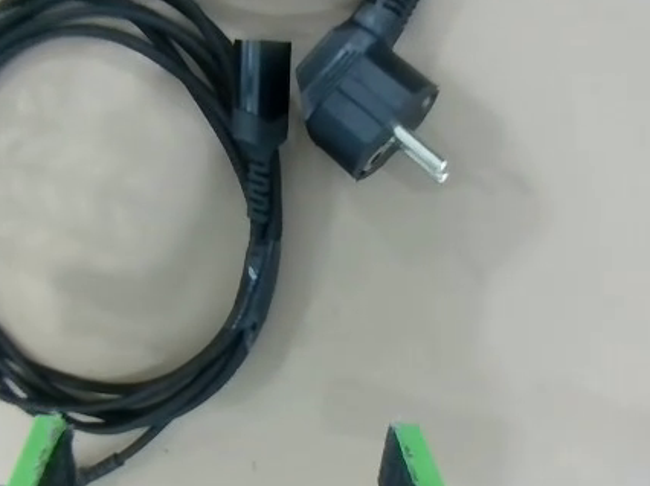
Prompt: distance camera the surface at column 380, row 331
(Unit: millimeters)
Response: 199mm

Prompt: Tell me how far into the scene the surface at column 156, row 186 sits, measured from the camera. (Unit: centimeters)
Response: 18.6cm

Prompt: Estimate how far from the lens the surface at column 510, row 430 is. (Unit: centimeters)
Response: 21.0cm

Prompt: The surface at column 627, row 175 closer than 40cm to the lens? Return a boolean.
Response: true

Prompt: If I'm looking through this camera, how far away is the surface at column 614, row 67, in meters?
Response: 0.175m

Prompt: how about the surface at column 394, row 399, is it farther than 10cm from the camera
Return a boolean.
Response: true

